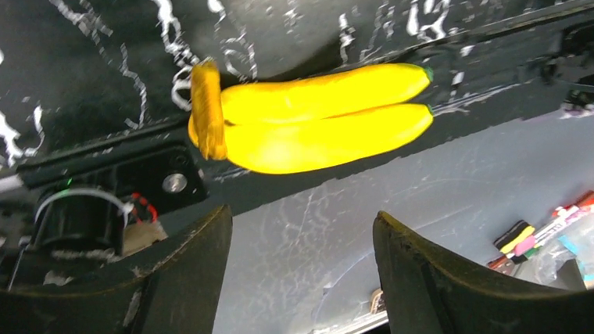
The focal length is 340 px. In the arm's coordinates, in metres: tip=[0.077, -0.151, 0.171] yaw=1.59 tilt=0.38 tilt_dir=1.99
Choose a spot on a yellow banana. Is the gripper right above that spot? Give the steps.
Yellow banana: at (314, 98)
Spot straight below the gripper: (233, 62)
Gap right in the picture ≈ 0.053 m
Gap up in the picture ≈ -0.022 m
Picture right, in the arm's axes = (cos(yaw), sin(yaw)) = (cos(1.59), sin(1.59)) = (-0.019, 1.000)
Picture up, in the arm's axes = (-sin(yaw), cos(yaw)) = (-1.000, -0.019)
Move = gap right × picture right + gap up × picture up = 0.053 × (-0.019, 1.000) + (-0.022) × (-1.000, -0.019) = (0.021, 0.053) m
New position = tip + move = (0.077, -0.151) + (0.021, 0.053) = (0.098, -0.098) m
Distance to move = √(0.021² + 0.053²) = 0.057 m
Lined up (within 0.02 m)? 0.057 ≥ 0.02, so no
